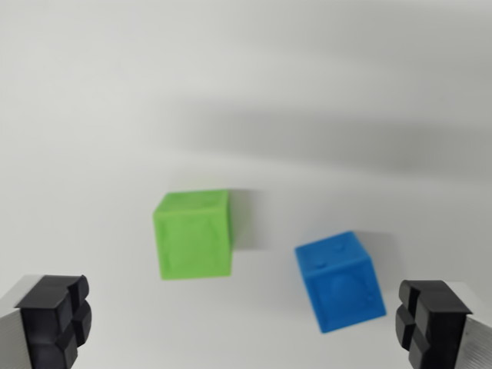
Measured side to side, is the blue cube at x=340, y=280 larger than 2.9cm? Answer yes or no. Yes.
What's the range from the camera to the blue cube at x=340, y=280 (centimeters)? 30.3
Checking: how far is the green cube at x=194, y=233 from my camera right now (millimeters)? 286
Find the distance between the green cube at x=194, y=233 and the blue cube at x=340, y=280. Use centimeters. 11.9
